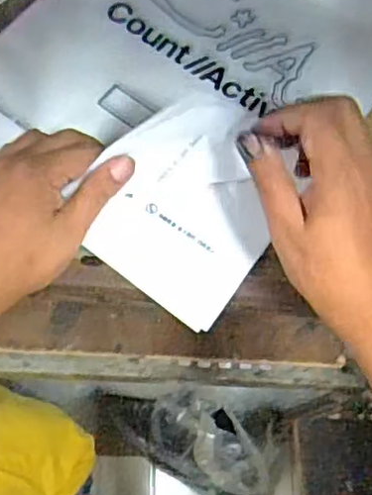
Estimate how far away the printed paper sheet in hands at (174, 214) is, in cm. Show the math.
Endpoints: (192, 96), (194, 332)
Actual size ≈ 16.5 cm
Size in pixels = √((194 - 192)² + (332 - 96)²) = 236 px
Focal length ≈ 630 px
Depth = focal length × actual size / size in pixels = 630 × 16.5 / 236 = 44.0 cm
